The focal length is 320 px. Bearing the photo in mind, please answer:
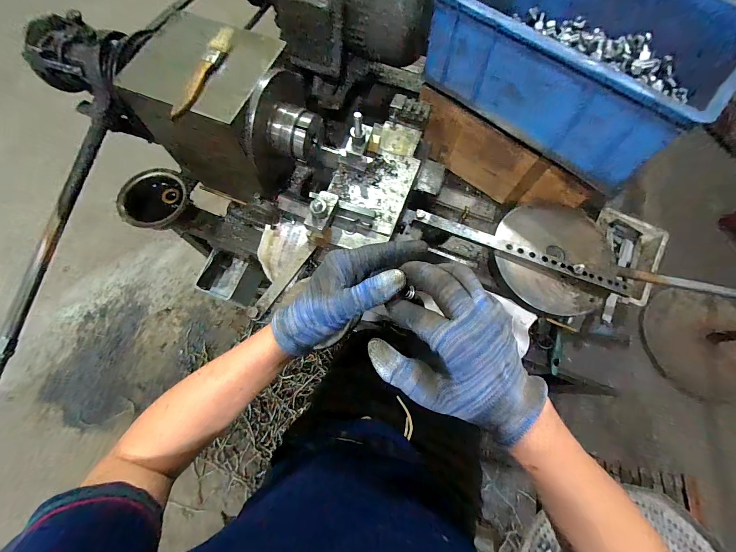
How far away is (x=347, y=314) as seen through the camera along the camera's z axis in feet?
0.83

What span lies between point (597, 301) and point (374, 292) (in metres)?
0.41

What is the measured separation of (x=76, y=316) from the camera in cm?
134.2

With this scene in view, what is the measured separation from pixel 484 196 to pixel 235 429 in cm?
115.6

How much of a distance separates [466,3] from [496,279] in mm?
395

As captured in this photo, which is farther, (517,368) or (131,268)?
(131,268)

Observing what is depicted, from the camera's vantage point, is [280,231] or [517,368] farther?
[280,231]

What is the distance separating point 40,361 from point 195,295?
0.63 meters

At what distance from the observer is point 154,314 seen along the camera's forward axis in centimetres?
135.0

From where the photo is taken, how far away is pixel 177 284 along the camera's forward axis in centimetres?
140.8

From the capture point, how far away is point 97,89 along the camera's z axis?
1.631ft

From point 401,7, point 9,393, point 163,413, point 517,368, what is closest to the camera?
point 517,368

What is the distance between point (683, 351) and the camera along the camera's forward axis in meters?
1.28

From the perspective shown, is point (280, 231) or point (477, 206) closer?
point (477, 206)

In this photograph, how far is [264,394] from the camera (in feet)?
3.88

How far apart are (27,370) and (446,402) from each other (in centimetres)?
177.9

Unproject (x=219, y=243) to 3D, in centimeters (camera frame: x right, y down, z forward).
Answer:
(-32.2, -7.0, 68.8)

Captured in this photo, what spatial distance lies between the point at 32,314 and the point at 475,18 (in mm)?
1794

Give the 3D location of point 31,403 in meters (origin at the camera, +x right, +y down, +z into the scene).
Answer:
(-1.261, 0.478, 1.185)

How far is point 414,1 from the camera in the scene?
55.2 cm

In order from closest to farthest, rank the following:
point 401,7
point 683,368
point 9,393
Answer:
point 401,7
point 9,393
point 683,368

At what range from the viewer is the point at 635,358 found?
1248 mm

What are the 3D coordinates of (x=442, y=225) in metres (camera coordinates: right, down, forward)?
(0.118, -0.080, 0.500)
